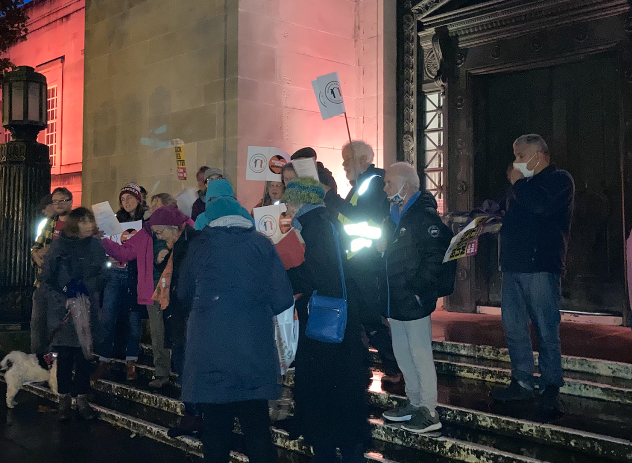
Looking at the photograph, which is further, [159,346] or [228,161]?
[228,161]

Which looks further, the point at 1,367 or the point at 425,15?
the point at 425,15

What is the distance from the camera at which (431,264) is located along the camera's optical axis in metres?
4.66

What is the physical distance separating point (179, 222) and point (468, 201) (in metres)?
4.85

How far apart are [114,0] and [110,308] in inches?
256

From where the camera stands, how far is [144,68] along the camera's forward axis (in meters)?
10.8

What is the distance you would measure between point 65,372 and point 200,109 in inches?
195

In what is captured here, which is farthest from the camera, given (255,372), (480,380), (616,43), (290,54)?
(290,54)

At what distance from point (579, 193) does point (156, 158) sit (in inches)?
250

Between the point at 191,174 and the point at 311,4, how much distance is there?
3240mm

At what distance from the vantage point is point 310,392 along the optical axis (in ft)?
14.5

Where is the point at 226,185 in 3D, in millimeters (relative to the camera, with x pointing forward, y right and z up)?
(4147, -583, 296)

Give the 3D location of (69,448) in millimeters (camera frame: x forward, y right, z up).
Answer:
(5335, -2051, -1797)

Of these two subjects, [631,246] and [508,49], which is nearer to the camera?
[631,246]

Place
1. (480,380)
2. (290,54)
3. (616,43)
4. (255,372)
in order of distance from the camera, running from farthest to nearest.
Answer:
(290,54)
(616,43)
(480,380)
(255,372)

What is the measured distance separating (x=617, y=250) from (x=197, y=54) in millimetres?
6446

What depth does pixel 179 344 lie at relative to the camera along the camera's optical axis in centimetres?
542

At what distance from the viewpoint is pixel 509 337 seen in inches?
208

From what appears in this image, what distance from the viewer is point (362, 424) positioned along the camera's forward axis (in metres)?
4.39

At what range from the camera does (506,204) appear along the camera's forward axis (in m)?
5.43

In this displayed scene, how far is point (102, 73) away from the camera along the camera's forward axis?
1160 centimetres

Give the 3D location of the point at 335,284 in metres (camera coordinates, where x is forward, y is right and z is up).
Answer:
(4.35, 0.12, -0.35)

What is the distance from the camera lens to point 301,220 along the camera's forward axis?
4435 millimetres
